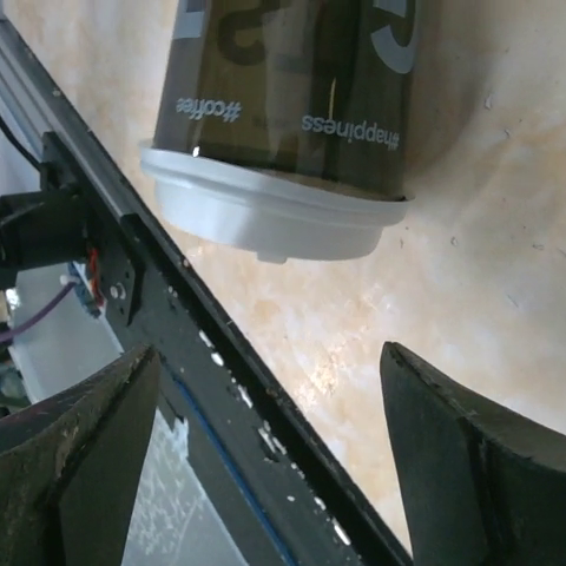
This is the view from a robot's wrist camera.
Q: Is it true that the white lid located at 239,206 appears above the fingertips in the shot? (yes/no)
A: yes
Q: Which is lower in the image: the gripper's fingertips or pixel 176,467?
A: pixel 176,467
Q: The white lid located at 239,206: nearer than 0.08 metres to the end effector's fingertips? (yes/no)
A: yes
